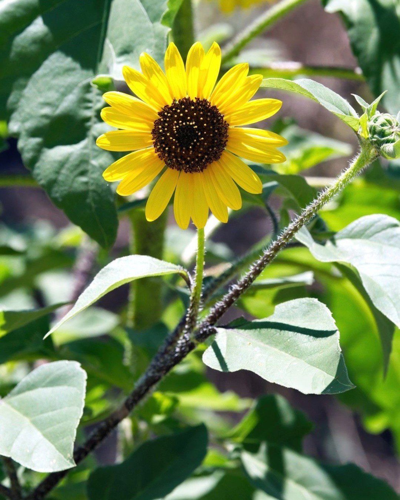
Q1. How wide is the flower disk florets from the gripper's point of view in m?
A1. Around 0.031 m, I'd say.

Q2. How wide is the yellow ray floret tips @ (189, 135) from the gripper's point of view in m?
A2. Around 0.078 m, I'd say.

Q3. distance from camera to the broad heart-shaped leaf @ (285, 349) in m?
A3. Depth: 0.351 m.

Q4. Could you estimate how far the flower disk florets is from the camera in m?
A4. Maybe 0.403 m.

